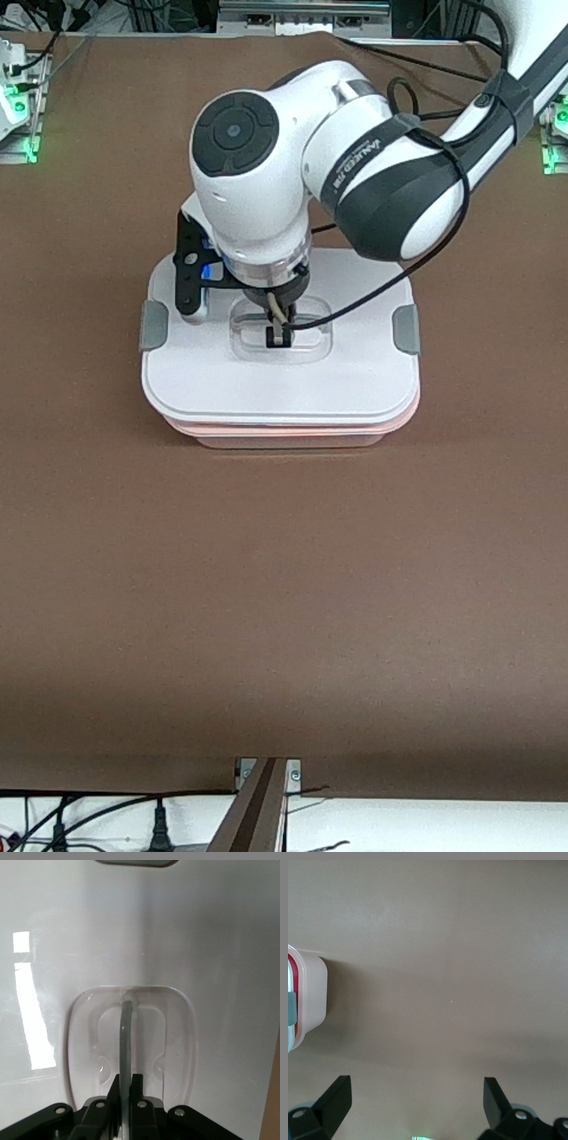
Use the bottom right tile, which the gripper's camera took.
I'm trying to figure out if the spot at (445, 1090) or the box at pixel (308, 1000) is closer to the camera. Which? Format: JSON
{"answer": "box at pixel (308, 1000)"}

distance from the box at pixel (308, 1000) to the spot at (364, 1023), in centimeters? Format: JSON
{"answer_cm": 16.8}

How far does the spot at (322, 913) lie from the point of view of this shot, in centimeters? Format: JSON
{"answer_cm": 58.5}

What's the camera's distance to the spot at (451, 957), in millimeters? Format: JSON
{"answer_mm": 568}

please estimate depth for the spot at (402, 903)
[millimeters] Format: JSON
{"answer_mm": 560}

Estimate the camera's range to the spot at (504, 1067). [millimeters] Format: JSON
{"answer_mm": 599}

